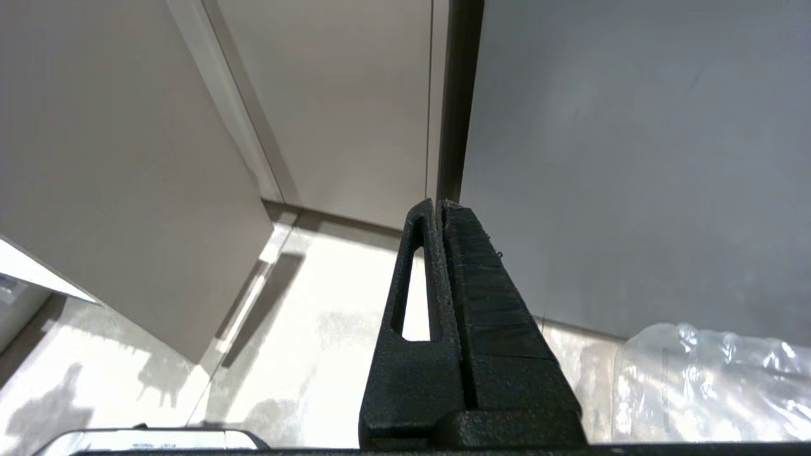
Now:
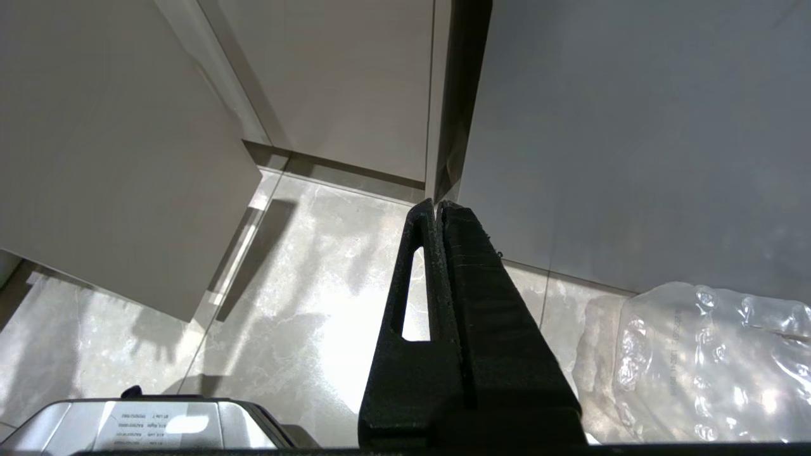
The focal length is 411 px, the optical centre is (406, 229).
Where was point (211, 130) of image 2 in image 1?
[233, 184]
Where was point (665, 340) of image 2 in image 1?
[656, 384]
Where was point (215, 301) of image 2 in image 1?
[221, 349]
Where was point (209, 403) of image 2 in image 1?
[216, 432]
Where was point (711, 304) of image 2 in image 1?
[694, 341]
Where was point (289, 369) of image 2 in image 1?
[290, 415]
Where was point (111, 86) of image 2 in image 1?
[159, 141]
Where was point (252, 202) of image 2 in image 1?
[262, 255]
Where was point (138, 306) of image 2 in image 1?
[146, 352]
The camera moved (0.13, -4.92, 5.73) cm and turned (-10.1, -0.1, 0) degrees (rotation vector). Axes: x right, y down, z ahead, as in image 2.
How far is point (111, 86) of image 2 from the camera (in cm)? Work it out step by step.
Match in image 1: (159, 141)
Lens distortion: small
Corrected for the turn = (159, 141) rotated by (10.1, 0.1, 0) degrees = (146, 62)
Disparity in x = 146 − 111 = 35 px
Pixels from centre = 146 − 406 = -260 px
Depth = (focal length × move right − pixels from centre × move ahead) ÷ disparity = (411 × 0.13 − (-260) × 5.73) ÷ 35 = (53.43 − (-1489.8)) ÷ 35 = 1543.23 ÷ 35 = 44.1 cm
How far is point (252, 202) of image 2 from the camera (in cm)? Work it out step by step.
Match in image 1: (262, 255)
Lens distortion: small
Corrected for the turn = (262, 255) rotated by (10.1, 0.1, 0) degrees = (262, 182)
Disparity in y = 182 − 202 = -20 px
Pixels from centre = 182 − 229 = -47 px
Depth = (focal length × move down − pixels from centre × move ahead) ÷ disparity = (411 × (-4.92) − (-47) × 5.73) ÷ (-20) = (-2022.12 − (-269.31)) ÷ (-20) = -1752.81 ÷ (-20) = 87.6 cm
